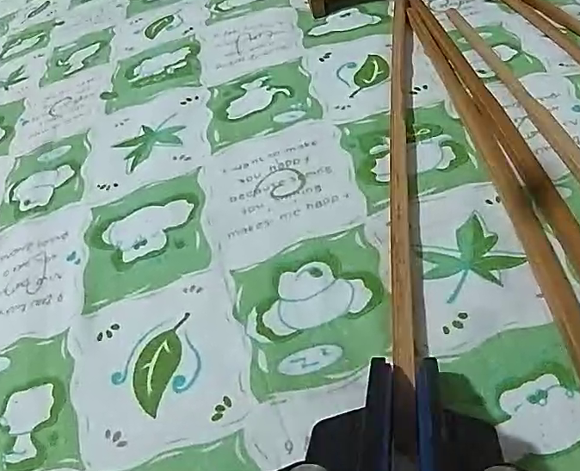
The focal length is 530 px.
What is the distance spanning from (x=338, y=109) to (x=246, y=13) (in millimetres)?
99

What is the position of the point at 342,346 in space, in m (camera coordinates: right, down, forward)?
(0.013, 0.028, 0.132)

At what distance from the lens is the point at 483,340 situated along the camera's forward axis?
12.5 centimetres

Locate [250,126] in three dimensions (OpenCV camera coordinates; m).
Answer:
(-0.015, -0.040, 0.192)

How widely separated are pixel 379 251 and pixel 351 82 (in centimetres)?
8.1

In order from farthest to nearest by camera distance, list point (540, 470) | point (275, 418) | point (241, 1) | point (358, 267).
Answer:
point (241, 1)
point (358, 267)
point (275, 418)
point (540, 470)

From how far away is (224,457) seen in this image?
120 millimetres

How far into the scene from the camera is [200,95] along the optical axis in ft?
0.693

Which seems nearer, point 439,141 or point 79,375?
point 79,375

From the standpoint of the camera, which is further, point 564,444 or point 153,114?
point 153,114

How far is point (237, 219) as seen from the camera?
0.166m

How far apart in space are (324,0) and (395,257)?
15.5 cm

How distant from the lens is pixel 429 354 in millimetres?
126

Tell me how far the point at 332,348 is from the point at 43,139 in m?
0.165

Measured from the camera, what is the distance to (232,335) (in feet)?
0.461

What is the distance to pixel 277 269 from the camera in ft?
0.496

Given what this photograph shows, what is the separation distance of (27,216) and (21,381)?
69 mm

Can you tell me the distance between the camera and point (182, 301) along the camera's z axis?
15.0cm

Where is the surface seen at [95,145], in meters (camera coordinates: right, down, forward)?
(-0.081, -0.036, 0.205)

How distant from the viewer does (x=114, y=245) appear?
0.554 feet

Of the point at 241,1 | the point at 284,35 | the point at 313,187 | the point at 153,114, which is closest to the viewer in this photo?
the point at 313,187

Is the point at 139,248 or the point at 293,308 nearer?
the point at 293,308

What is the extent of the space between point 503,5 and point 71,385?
236mm
